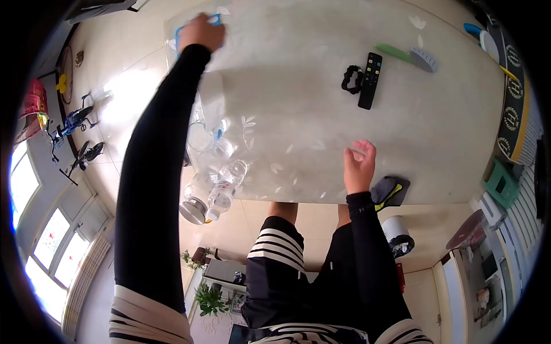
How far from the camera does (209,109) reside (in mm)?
362

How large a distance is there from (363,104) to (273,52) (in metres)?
0.262

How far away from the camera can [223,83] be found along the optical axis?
414mm

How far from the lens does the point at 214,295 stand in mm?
1329

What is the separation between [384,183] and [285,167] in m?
0.326

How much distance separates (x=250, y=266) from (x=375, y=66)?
679mm

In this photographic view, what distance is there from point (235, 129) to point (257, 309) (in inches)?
21.08

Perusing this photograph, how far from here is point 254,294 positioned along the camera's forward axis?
43.7 cm

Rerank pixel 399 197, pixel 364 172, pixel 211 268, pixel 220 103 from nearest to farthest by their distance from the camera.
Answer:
pixel 364 172 < pixel 220 103 < pixel 399 197 < pixel 211 268

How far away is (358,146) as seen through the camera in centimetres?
41.4

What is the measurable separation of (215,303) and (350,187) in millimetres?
1697

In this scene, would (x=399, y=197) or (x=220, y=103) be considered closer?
(x=220, y=103)

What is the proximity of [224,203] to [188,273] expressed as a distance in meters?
1.868

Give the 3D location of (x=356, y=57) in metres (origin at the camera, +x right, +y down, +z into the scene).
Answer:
(0.187, -0.295, 0.322)

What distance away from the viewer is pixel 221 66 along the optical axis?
0.385 meters

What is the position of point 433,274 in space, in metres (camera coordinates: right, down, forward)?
(2.094, 1.297, 1.418)

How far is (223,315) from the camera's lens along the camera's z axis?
138.0cm

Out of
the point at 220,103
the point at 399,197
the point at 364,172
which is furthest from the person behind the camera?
the point at 399,197

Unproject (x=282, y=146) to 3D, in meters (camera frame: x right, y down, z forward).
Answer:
(0.008, -0.095, 0.513)

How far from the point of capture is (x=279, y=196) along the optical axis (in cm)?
62.4

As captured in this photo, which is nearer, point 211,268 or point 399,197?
point 399,197

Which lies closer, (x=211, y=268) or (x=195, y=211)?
(x=195, y=211)

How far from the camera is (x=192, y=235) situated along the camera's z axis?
74.33 inches
